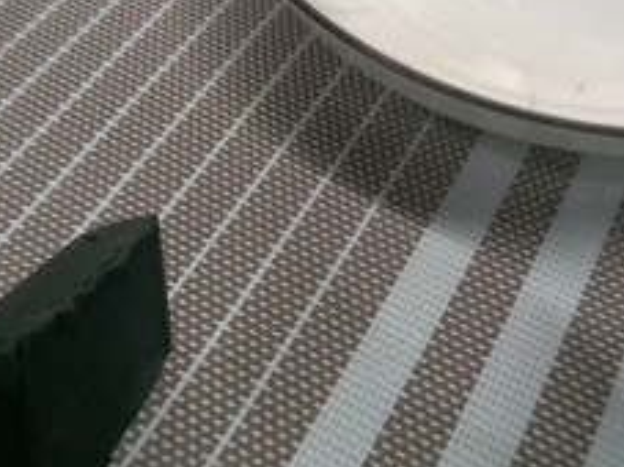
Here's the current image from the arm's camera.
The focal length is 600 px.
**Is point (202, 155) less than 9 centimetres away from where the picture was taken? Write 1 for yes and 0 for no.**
0

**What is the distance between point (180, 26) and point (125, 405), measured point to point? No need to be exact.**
11 centimetres

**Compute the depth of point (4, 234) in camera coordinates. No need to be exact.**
13 centimetres

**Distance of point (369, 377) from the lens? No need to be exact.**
11 centimetres

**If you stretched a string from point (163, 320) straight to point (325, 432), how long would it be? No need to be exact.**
4 centimetres

